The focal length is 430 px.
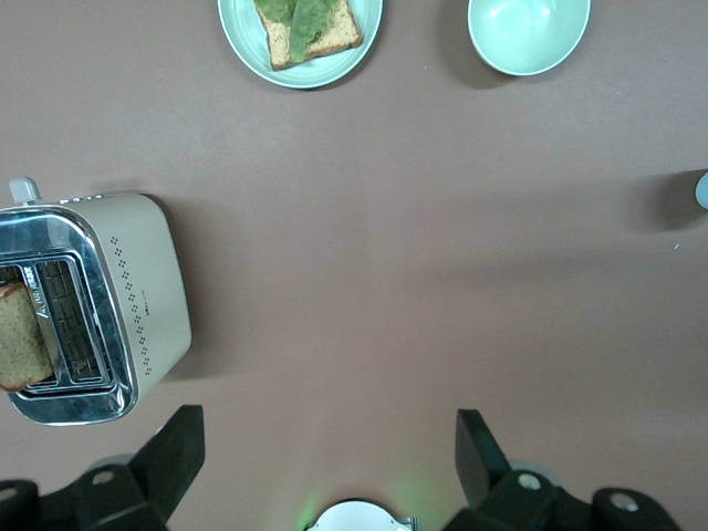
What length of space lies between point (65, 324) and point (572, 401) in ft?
2.278

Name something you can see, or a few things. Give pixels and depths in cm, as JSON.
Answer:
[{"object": "toaster", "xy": [147, 293], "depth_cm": 51.6}]

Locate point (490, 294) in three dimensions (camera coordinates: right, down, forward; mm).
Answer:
(192, 35, 618)

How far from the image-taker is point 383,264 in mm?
612

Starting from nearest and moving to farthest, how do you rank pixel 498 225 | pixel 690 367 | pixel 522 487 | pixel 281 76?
pixel 522 487 → pixel 281 76 → pixel 498 225 → pixel 690 367

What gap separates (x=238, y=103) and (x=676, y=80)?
561 mm

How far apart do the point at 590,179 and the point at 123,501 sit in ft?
2.054

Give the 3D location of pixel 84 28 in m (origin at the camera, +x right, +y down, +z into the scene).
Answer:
(-0.349, -0.310, 0.545)

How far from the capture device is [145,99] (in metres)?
0.565

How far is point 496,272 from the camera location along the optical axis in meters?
0.609

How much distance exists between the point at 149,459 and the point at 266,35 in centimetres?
54.4

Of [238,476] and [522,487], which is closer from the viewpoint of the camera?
[522,487]

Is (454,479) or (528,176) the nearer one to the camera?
(528,176)

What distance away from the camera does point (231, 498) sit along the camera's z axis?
28.47 inches

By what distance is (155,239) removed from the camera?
0.553 metres

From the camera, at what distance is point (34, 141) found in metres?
0.583

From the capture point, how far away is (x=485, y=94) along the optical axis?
21.65 inches

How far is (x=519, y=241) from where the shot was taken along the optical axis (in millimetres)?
597
